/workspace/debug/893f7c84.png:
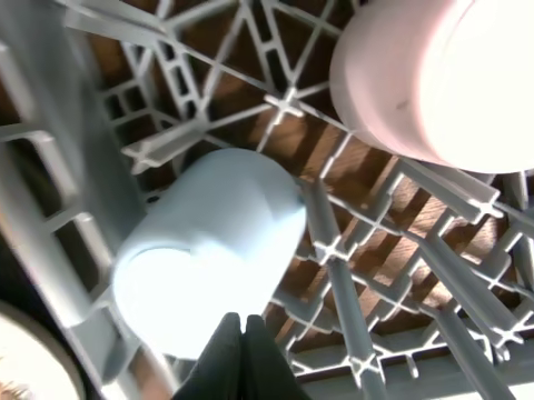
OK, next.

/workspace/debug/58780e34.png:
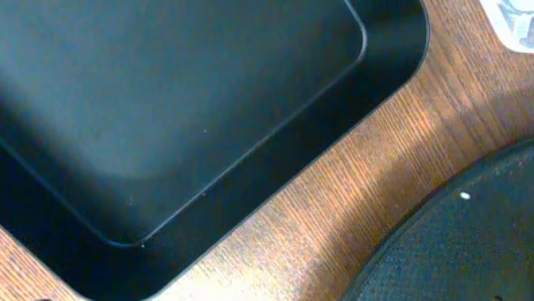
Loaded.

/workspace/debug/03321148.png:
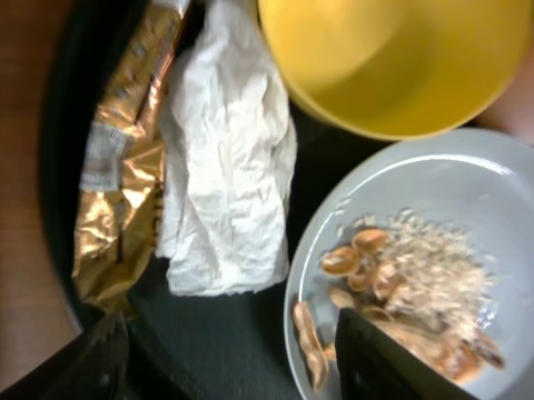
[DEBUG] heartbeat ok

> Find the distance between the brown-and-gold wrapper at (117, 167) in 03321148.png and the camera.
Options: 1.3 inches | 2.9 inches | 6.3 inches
6.3 inches
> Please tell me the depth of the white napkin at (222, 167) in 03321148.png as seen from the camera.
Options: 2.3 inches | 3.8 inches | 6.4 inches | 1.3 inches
6.4 inches
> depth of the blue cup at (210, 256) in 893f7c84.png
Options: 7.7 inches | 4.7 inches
4.7 inches
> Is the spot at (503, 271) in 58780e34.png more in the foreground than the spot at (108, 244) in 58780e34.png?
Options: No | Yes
No
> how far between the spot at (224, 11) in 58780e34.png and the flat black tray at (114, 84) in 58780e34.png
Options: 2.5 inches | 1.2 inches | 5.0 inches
2.5 inches
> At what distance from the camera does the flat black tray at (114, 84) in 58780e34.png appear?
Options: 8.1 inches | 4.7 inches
8.1 inches
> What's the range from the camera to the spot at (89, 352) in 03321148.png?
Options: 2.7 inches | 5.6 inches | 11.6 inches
2.7 inches
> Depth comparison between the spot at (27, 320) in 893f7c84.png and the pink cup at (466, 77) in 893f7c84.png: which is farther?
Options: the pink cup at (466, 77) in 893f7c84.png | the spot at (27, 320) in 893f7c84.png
the spot at (27, 320) in 893f7c84.png
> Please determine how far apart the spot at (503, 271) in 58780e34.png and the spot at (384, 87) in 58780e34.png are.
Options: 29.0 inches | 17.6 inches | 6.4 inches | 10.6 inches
6.4 inches
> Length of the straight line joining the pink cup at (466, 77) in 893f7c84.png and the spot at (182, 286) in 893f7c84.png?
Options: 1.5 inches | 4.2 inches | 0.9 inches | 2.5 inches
4.2 inches
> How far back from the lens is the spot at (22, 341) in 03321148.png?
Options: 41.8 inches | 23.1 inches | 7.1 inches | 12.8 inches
7.1 inches
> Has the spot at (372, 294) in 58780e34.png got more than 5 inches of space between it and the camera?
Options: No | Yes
Yes
